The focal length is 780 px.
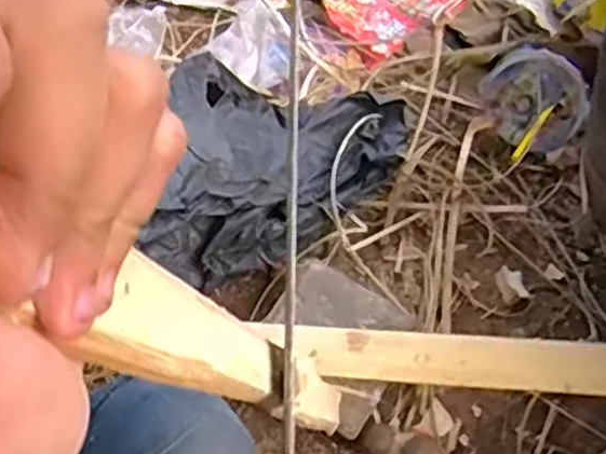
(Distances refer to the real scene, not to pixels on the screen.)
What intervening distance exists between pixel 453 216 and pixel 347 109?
13.3cm

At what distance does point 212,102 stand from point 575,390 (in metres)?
0.379

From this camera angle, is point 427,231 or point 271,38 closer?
point 427,231

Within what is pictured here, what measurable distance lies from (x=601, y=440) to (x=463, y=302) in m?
0.144

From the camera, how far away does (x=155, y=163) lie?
0.145 metres

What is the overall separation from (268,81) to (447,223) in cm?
22.1

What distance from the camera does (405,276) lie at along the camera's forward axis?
66.9 centimetres

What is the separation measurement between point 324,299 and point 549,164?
299 millimetres

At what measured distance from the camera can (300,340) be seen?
545mm

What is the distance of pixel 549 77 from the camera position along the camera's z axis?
73.2 centimetres

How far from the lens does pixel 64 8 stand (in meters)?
0.112

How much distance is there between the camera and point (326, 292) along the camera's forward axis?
57.6 cm

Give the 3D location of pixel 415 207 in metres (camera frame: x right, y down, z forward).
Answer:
(0.098, -0.017, 0.694)

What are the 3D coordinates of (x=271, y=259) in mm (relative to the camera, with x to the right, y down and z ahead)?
(-26, 27, 649)

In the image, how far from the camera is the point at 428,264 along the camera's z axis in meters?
0.671

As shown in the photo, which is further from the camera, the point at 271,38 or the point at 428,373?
the point at 271,38

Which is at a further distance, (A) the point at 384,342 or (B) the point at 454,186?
(B) the point at 454,186

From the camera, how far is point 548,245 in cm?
69.9

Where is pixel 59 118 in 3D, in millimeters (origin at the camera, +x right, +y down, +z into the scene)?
(-36, -16, 114)

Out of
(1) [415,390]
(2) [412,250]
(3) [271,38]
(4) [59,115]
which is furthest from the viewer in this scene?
(3) [271,38]

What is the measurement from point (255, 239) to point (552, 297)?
10.02 inches

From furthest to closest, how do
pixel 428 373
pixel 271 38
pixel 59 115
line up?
pixel 271 38 → pixel 428 373 → pixel 59 115

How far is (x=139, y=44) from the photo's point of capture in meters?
0.758
